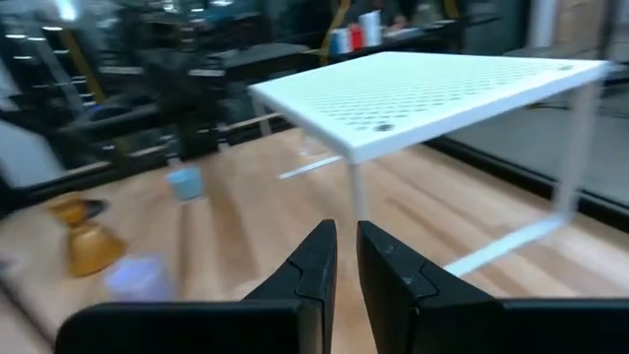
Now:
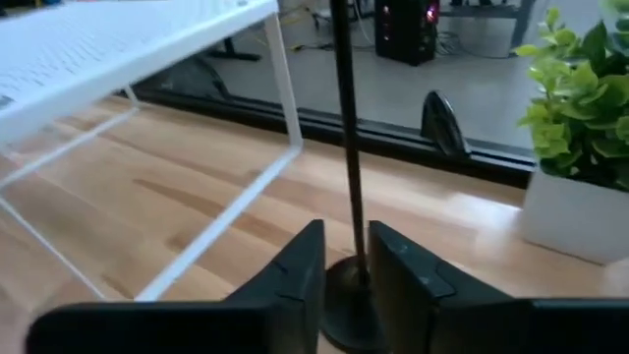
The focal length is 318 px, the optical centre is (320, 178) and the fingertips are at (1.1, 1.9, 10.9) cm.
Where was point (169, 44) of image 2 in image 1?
[500, 99]
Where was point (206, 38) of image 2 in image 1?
[527, 97]
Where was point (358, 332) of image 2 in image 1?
out of view
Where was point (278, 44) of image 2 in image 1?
[587, 110]
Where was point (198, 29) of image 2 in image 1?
[527, 87]
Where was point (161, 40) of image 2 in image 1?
[494, 95]
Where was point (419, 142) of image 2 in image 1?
out of view
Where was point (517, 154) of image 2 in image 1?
out of view
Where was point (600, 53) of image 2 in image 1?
out of view
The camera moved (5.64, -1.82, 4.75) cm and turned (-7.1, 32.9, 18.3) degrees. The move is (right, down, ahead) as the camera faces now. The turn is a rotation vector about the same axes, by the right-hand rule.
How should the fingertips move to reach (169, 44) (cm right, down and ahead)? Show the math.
In image 1: (500, 99)
Lens distortion: small
With the camera's turn undone = (500, 99) rotated by (7.1, -32.9, -18.3) degrees = (270, 45)
Shift in x = 270 - 169 = 101 px
Pixels from centre = 270 - 320 = -50 px
Depth = (focal length * move right - pixels from centre * move ahead) / shift = (318 * 5.64 - (-50) * 4.75) / 101 = (1793.52 - (-237.5)) / 101 = 2031.02 / 101 = 20.1 cm
Right of the camera ≈ -9.7 cm
Down from the camera ≈ -8.5 cm
Offset = (right, down, depth) - fingertips = (-9.7, -8.5, 20.1) - (1.1, 1.9, 10.9) = (-10.8, -10.4, 9.2) cm
Would closing now pinch that exact spot? no
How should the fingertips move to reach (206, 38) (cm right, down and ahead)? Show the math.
In image 1: (527, 97)
Lens distortion: small
With the camera's turn undone = (527, 97) rotated by (7.1, -32.9, -18.3) degrees = (291, 41)
Shift in x = 291 - 206 = 85 px
Pixels from centre = 291 - 320 = -29 px
Depth = (focal length * move right - pixels from centre * move ahead) / shift = (318 * 5.64 - (-29) * 4.75) / 85 = (1793.52 - (-137.75)) / 85 = 1931.27 / 85 = 22.7 cm
Right of the camera = (x - centre x) * depth / focal length = (206 - 320) * 22.7 / 318 = -8.1 cm
Down from the camera = (y - centre y) * depth / focal length = (38 - 178) * 22.7 / 318 = -10.0 cm
Offset = (right, down, depth) - fingertips = (-8.1, -10.0, 22.7) - (1.1, 1.9, 10.9) = (-9.2, -11.9, 11.8) cm
Would closing now pinch that exact spot? no
